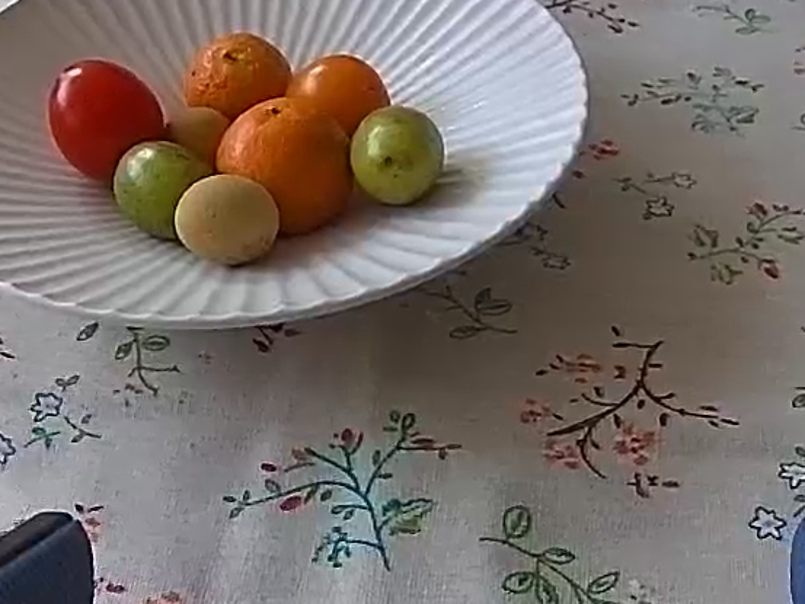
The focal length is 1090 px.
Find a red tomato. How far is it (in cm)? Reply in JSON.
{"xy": [98, 109], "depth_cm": 31.4}
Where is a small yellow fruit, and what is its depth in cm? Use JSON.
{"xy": [227, 220], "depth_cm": 28.6}
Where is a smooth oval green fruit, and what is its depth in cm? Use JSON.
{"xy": [396, 149], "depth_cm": 29.9}
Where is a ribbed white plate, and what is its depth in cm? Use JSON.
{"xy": [453, 37], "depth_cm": 36.8}
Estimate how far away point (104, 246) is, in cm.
30.0
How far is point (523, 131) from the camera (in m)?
0.321
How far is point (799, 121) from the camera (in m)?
0.389
